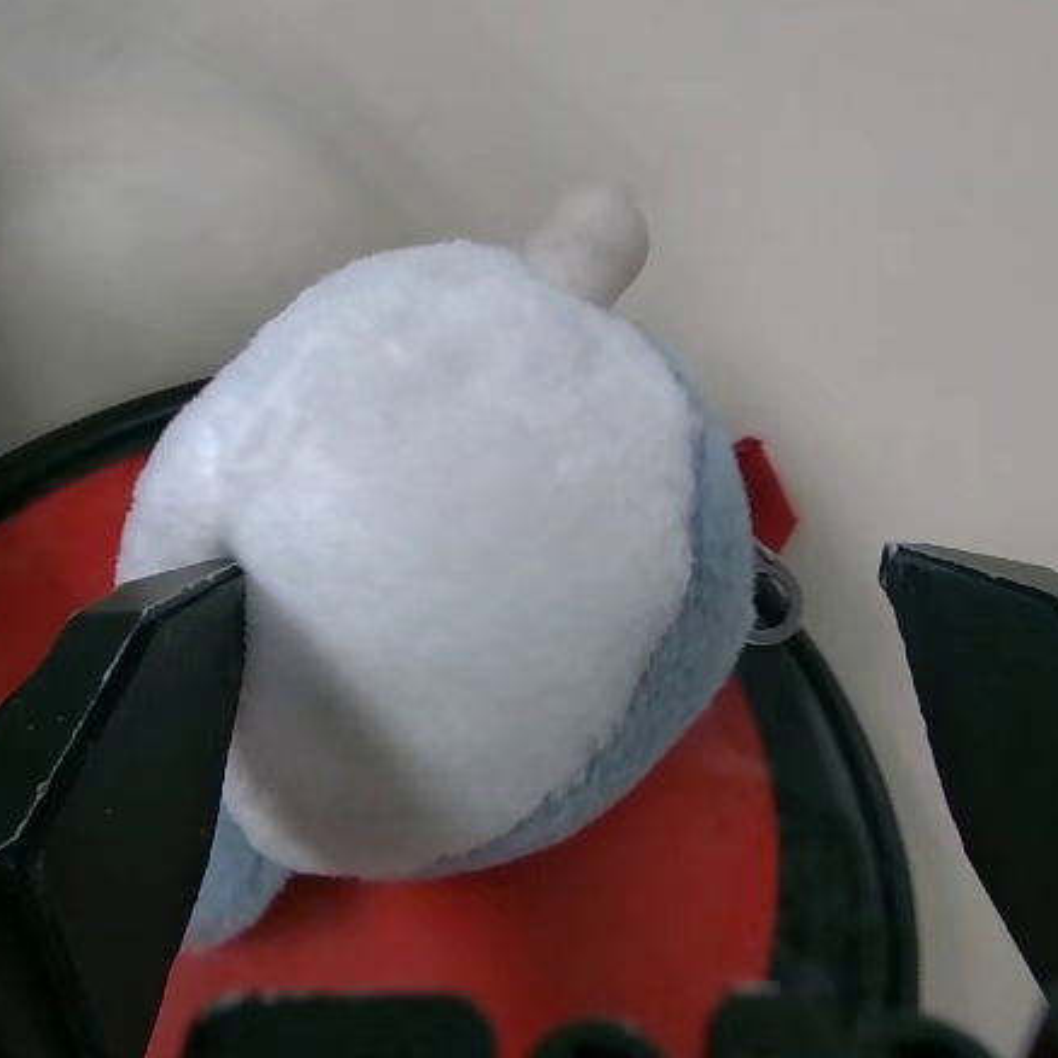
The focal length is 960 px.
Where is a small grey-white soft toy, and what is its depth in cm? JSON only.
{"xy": [474, 491], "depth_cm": 9.3}
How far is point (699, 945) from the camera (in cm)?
14.0
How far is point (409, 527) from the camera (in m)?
0.091
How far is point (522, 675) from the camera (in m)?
0.094
